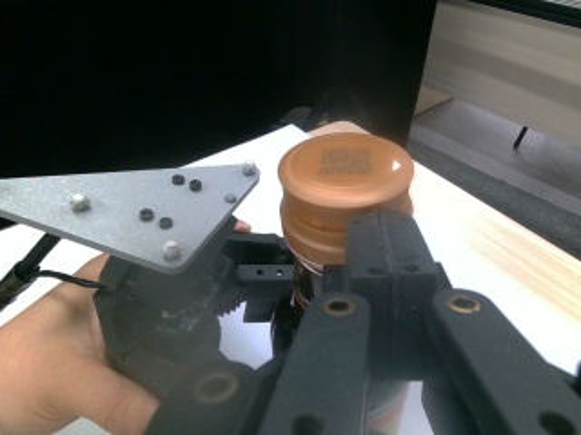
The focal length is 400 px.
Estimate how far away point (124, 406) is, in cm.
14.8
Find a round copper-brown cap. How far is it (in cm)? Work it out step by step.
Pixel: (364, 176)
Edges: (282, 202), (407, 193)
Size in pixels = √((407 - 282)² + (202 - 193)²) = 125 px
True size ≈ 4.1 cm
Depth = focal length · true size / size in pixels = 400 · 4.1 / 125 = 13.1 cm
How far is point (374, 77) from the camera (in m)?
1.288
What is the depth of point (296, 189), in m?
0.124
